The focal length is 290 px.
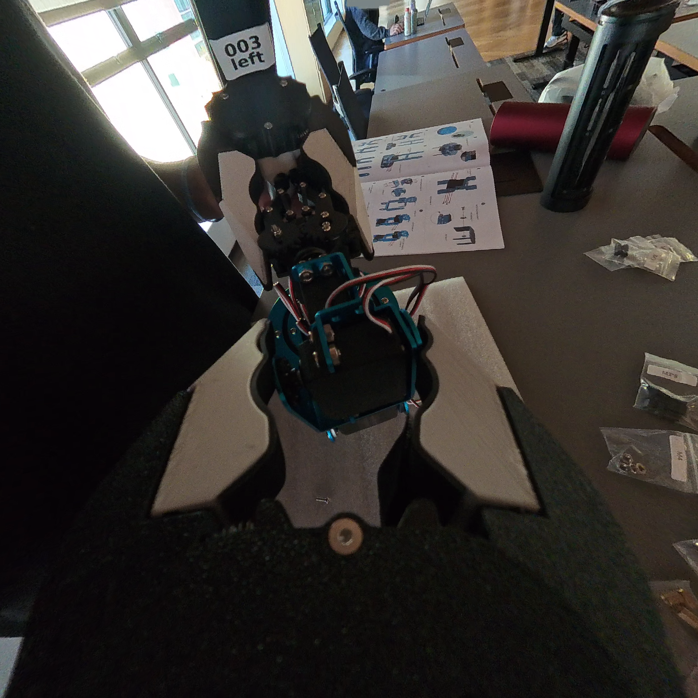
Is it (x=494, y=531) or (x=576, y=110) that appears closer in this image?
(x=494, y=531)

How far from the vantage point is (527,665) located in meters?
0.038

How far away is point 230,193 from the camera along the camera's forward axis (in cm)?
18.8

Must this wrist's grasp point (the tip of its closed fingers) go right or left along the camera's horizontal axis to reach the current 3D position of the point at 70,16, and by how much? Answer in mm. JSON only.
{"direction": "left", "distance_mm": 1379}

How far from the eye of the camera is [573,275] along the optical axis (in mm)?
329

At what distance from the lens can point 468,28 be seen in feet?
14.667

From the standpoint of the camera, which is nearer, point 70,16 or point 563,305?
point 563,305

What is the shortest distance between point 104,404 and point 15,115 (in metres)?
0.183

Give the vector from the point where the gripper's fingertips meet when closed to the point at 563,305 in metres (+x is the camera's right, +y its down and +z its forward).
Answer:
(0.227, -0.030, 0.157)

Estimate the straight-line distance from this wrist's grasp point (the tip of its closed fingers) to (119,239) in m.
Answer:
0.205

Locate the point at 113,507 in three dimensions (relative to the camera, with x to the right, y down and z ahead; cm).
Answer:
(-4.8, 3.2, 6.0)

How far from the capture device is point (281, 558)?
4.9 centimetres

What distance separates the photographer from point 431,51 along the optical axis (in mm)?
2441

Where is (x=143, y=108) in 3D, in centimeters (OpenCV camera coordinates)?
(-144.0, -168.2, 205.1)

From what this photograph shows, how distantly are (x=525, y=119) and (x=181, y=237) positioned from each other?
53.5 centimetres

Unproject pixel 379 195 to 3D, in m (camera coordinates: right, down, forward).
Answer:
(0.053, -0.265, 0.505)

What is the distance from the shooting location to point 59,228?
19.0cm

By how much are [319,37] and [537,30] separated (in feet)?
12.362

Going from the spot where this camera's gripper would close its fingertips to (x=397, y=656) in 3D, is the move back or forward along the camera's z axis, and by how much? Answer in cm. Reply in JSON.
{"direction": "back", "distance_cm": 11.3}

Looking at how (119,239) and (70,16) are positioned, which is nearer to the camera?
(119,239)

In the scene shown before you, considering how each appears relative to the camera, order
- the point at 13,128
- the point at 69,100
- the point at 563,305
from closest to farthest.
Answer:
the point at 13,128
the point at 69,100
the point at 563,305

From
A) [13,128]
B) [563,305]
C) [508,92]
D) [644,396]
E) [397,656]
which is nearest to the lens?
[397,656]

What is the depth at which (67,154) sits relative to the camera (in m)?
0.192

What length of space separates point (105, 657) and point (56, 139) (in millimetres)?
275

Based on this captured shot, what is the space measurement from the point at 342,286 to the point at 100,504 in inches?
3.88

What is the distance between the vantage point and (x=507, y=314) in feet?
1.040
